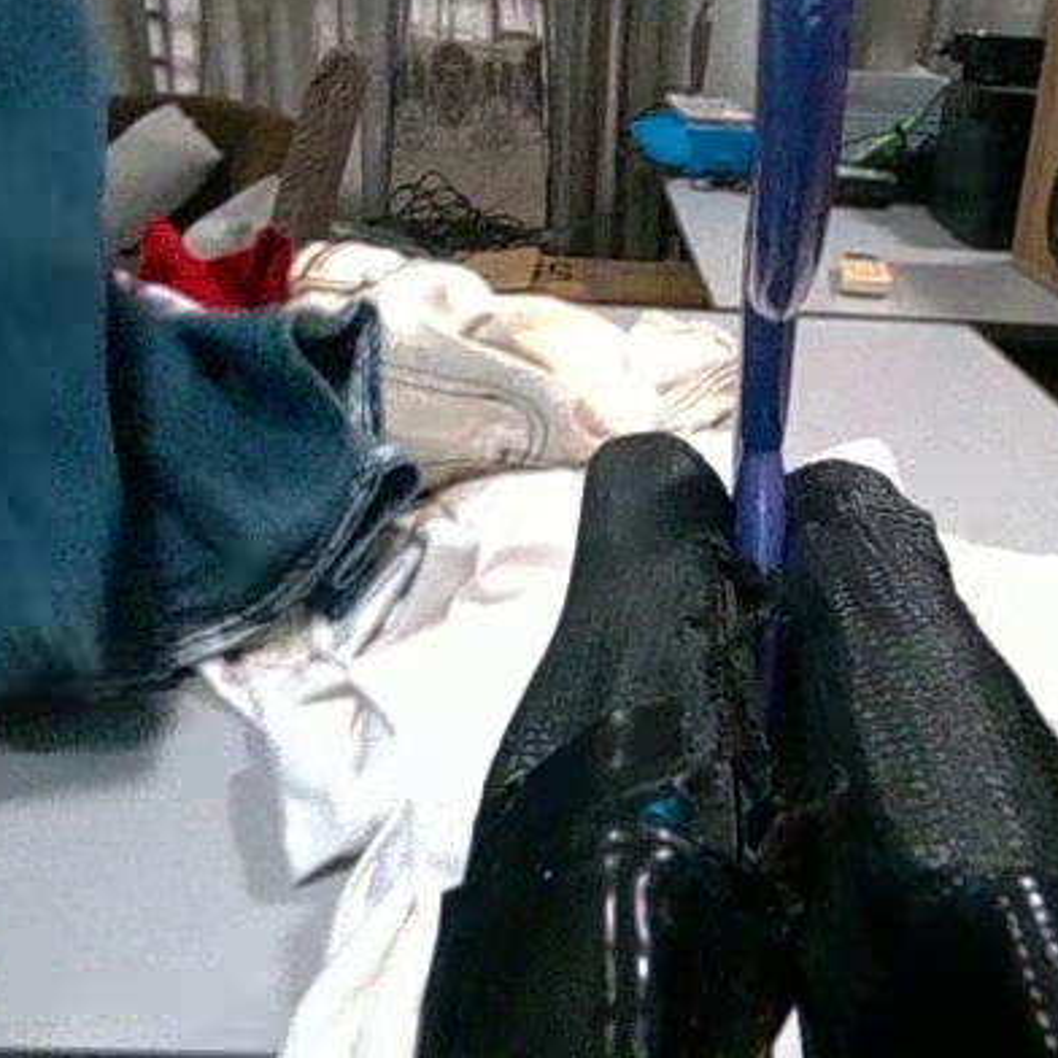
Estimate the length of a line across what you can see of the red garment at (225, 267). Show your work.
Physical size ≈ 6.9 cm
Opposite edges: (141, 263), (290, 271)
Size in pixels = √((290 − 141)² + (271 − 263)²) = 149 px
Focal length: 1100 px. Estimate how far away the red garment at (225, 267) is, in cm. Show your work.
Distance from the camera = focal length × physical size / size in pixels = 1100 × 6.9 / 149 = 50.9 cm
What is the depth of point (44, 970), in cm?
27.2
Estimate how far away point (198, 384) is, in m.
0.38
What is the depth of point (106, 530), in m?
0.34
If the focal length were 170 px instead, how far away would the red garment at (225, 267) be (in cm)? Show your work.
Distance from the camera = focal length × physical size / size in pixels = 170 × 6.9 / 149 = 7.9 cm
